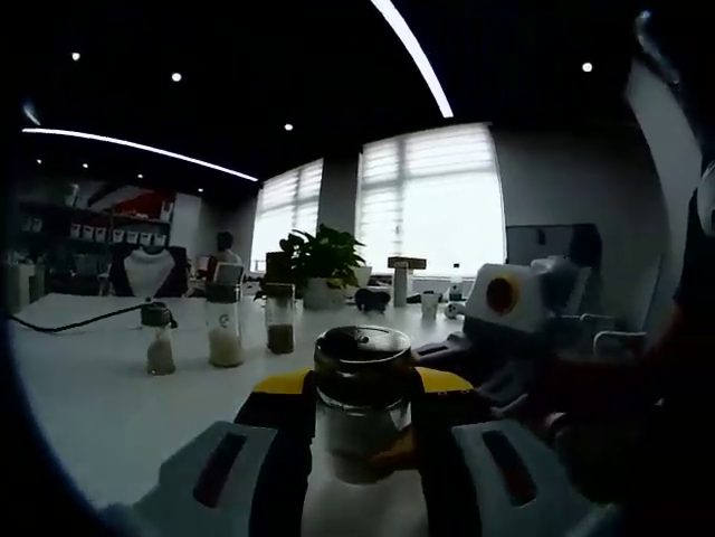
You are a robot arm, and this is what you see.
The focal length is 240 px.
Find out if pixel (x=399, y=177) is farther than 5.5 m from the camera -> no
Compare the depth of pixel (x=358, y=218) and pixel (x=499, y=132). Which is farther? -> pixel (x=358, y=218)
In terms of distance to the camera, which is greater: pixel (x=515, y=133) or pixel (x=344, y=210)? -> pixel (x=344, y=210)
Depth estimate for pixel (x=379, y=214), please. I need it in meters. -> about 2.72 m
